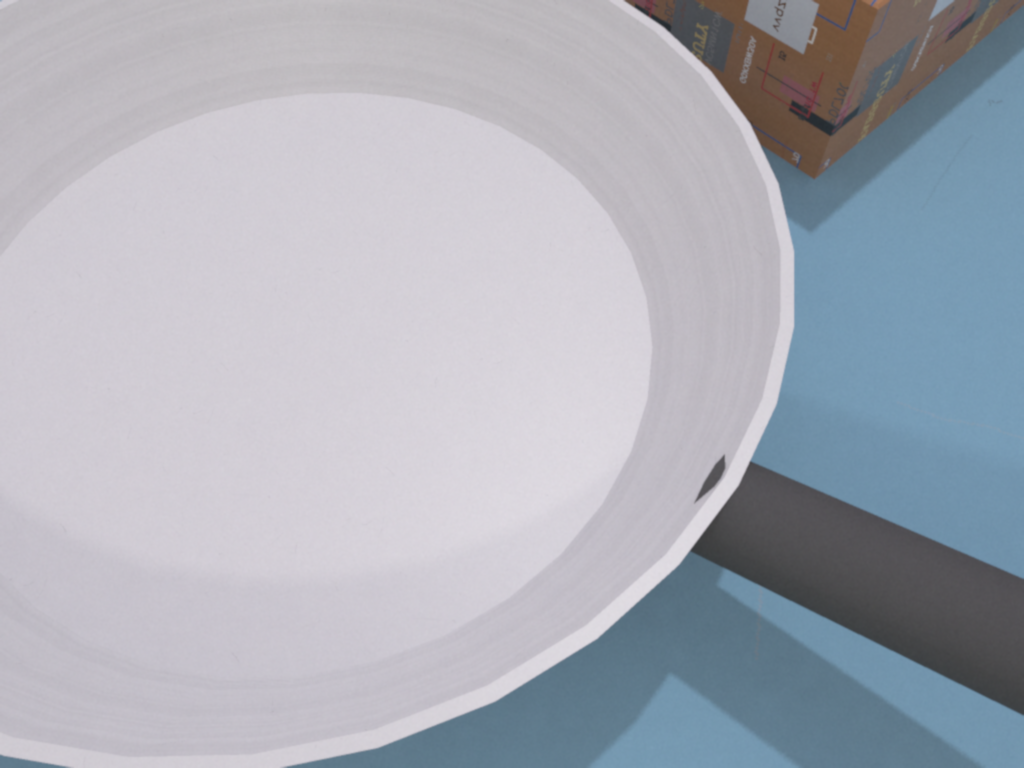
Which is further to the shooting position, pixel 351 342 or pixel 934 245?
pixel 934 245

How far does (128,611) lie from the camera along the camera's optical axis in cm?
21.2

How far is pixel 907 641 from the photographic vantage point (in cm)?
16.8

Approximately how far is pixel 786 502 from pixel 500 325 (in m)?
0.10

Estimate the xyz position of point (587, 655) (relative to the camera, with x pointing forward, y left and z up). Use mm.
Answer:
(210, -17, -61)

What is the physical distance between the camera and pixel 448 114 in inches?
11.70

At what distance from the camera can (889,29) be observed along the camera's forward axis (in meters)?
0.25

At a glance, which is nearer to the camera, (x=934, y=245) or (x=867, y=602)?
(x=867, y=602)

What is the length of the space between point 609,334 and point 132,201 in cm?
14.6

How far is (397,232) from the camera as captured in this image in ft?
0.89

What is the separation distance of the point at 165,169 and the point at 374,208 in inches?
2.61

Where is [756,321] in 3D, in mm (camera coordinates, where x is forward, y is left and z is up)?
(211, -55, 14)

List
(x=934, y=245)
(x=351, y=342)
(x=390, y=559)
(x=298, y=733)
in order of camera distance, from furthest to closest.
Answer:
(x=934, y=245) > (x=351, y=342) > (x=390, y=559) > (x=298, y=733)

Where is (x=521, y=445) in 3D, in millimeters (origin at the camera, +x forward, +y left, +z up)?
(234, -2, -15)

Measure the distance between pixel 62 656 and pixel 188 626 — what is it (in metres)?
0.03

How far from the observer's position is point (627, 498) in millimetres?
215

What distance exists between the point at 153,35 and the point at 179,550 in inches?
6.30

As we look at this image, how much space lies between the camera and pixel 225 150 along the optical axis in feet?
0.95

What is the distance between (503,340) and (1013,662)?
0.14 metres

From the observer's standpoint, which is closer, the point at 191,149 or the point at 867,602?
the point at 867,602

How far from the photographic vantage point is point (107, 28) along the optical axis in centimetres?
27.7

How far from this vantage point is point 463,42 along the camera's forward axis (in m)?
0.29

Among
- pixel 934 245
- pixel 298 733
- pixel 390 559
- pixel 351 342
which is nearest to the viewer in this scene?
pixel 298 733
